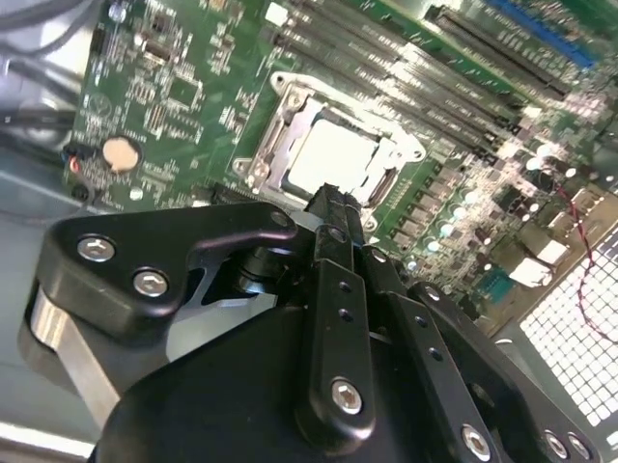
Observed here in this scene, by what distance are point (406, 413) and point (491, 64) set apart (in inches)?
8.05

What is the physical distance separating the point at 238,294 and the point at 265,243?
0.017 metres

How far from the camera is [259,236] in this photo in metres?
0.100

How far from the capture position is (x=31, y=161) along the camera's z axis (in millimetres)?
243

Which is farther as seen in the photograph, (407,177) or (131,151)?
(407,177)

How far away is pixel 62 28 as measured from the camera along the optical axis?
208 millimetres

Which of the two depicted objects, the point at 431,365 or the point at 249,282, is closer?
the point at 431,365

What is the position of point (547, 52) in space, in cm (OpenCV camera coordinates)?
(13.3, -9.8, 20.9)

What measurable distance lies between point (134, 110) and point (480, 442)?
22.5cm

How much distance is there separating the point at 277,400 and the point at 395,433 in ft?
0.073

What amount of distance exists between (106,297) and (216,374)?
2.3 cm

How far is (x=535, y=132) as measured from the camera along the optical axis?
231 mm

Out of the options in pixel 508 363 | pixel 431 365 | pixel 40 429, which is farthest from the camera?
pixel 40 429

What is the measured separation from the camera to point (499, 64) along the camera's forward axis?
208 mm

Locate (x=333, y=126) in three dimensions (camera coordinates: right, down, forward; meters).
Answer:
(0.015, -0.059, 0.218)

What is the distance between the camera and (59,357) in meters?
0.074

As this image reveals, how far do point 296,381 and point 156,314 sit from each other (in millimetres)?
27

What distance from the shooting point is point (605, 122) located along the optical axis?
0.230 metres

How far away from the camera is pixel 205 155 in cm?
23.2

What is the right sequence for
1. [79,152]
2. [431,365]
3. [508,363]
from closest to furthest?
[431,365] < [508,363] < [79,152]

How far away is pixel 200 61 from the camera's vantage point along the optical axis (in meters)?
0.206

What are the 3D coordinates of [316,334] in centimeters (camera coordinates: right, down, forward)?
(0.2, 2.0, 7.3)

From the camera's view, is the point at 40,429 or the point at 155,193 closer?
the point at 40,429
